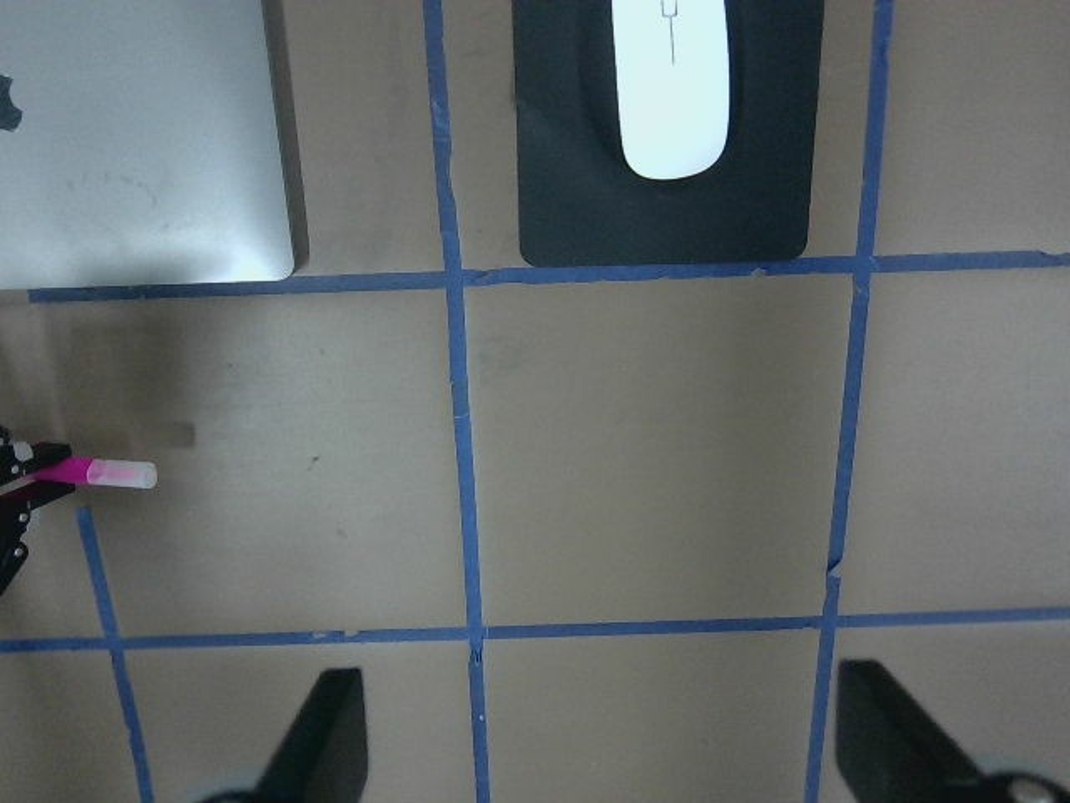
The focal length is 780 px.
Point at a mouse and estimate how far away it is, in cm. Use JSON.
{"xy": [671, 42], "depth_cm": 39.4}
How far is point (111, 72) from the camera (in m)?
0.412
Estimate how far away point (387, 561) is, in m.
0.511
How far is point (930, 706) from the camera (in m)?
0.547
